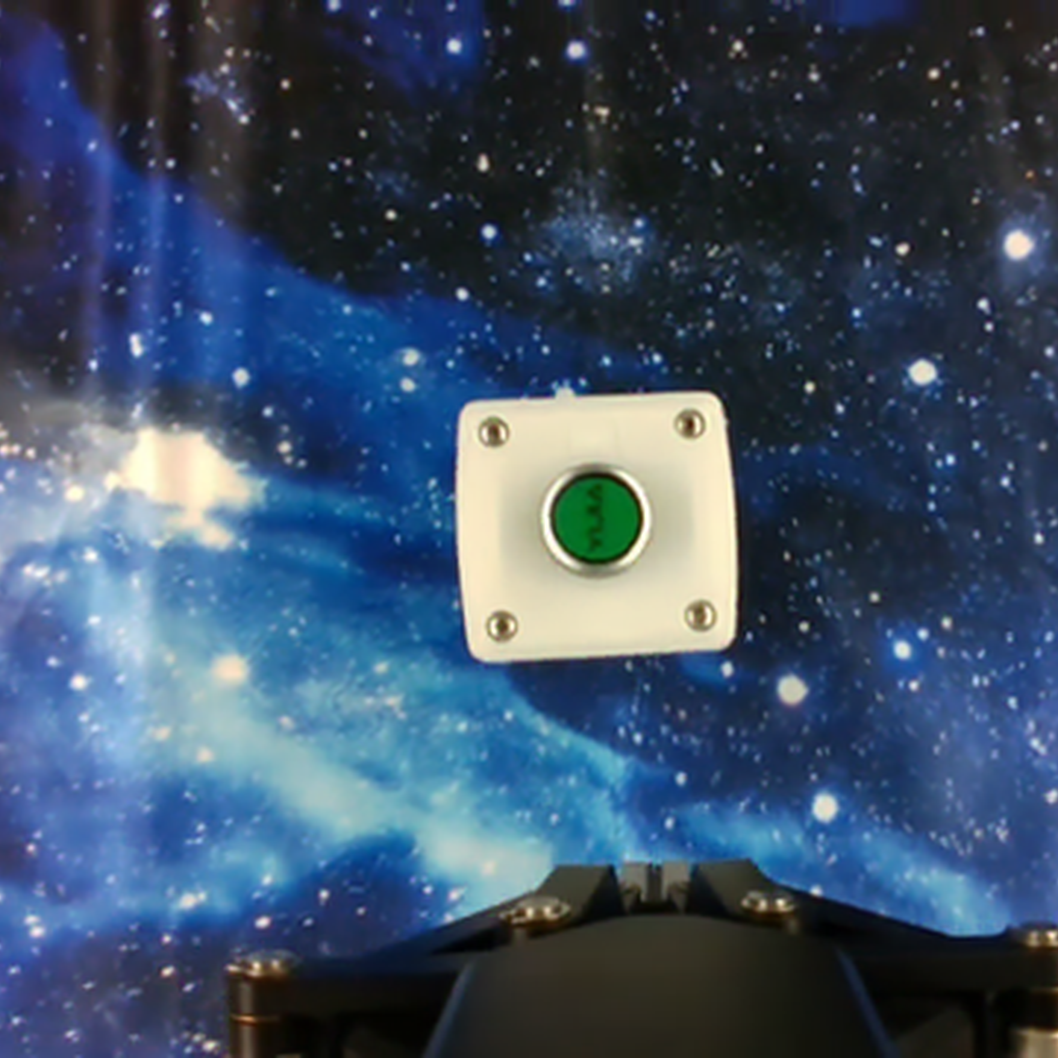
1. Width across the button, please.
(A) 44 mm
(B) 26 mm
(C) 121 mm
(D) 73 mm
B
